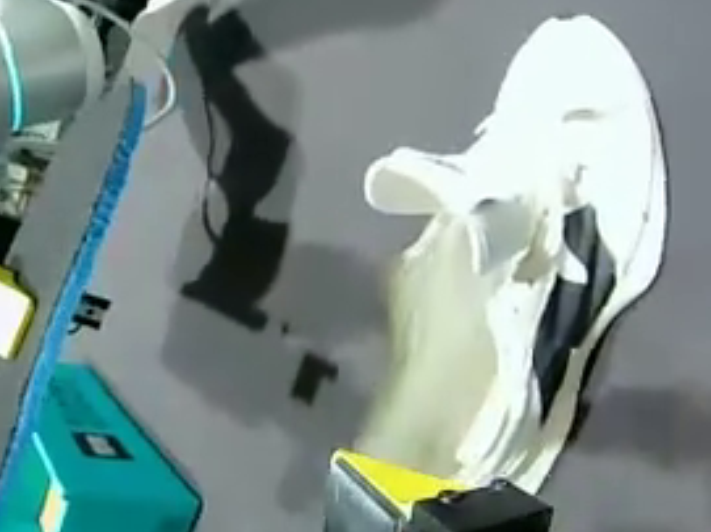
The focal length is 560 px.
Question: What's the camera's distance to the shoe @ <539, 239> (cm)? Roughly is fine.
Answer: 23 cm

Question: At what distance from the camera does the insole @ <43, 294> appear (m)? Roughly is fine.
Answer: 0.14 m

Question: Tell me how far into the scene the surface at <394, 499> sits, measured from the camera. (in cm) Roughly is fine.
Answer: 10 cm

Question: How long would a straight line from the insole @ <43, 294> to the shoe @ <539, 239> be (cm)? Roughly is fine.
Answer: 19 cm

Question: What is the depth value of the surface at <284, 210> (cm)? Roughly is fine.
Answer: 51 cm

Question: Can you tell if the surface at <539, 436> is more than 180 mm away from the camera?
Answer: Yes

